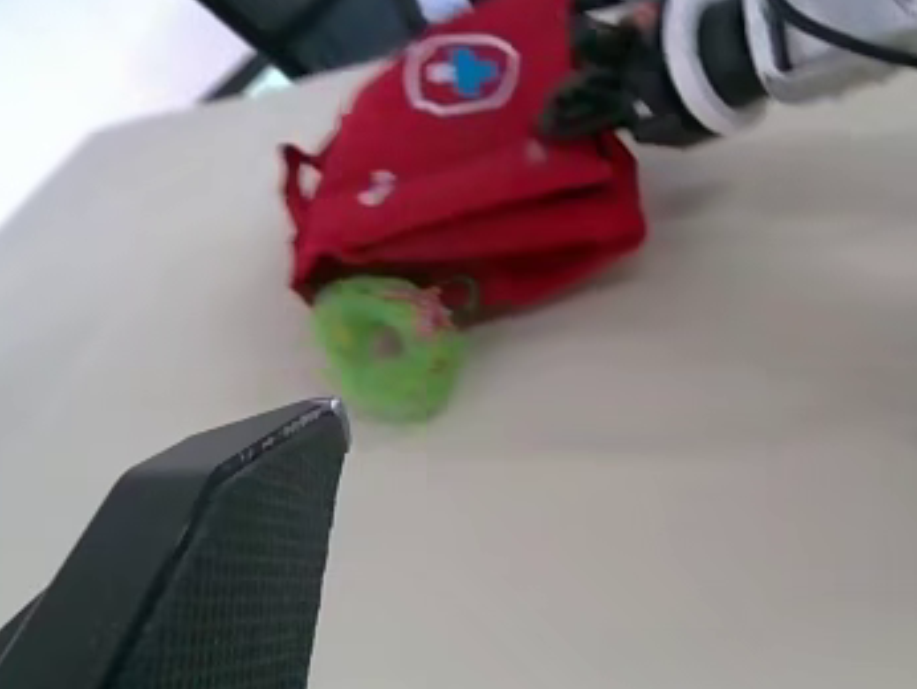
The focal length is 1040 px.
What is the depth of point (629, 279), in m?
0.467
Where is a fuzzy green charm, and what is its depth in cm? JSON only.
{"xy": [388, 332], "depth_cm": 44.2}
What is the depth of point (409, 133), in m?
0.535
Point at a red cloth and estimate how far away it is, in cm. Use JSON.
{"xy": [441, 192], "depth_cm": 47.0}
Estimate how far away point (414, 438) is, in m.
0.421
